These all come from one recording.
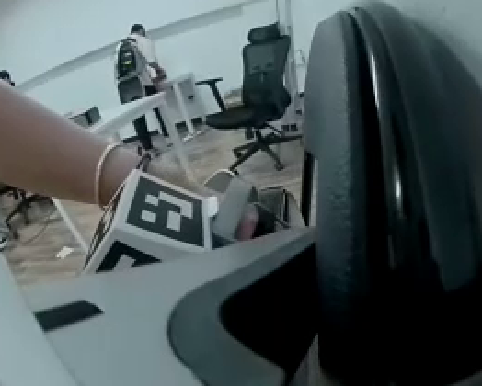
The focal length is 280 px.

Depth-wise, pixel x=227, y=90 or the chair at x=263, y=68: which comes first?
chair at x=263, y=68
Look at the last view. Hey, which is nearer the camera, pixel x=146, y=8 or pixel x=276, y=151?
pixel x=276, y=151
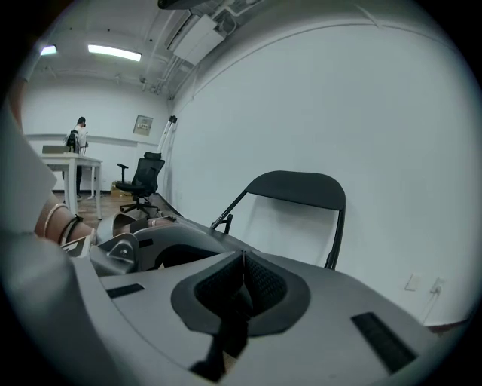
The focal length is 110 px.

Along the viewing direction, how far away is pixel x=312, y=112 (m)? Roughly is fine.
0.5
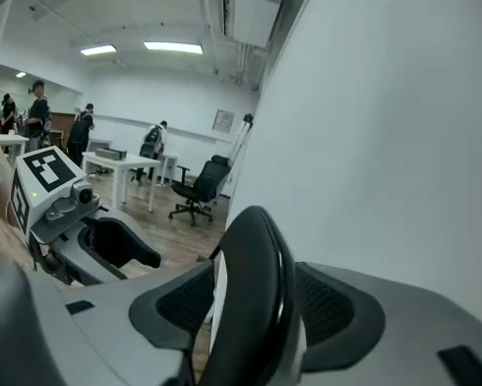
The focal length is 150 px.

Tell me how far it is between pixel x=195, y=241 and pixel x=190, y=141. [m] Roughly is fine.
3.1
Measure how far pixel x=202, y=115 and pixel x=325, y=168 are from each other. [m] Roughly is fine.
4.3
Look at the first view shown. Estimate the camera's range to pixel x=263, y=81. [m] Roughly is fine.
2.4
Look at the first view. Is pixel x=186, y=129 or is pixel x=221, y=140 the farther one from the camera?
pixel x=186, y=129
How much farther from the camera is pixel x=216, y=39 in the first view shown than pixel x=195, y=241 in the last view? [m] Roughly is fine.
2.0
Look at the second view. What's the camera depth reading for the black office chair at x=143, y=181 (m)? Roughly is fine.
1.6
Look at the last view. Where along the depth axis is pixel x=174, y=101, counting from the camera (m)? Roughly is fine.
3.6
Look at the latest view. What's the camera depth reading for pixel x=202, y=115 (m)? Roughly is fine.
3.8
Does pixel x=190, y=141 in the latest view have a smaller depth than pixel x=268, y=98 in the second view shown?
no
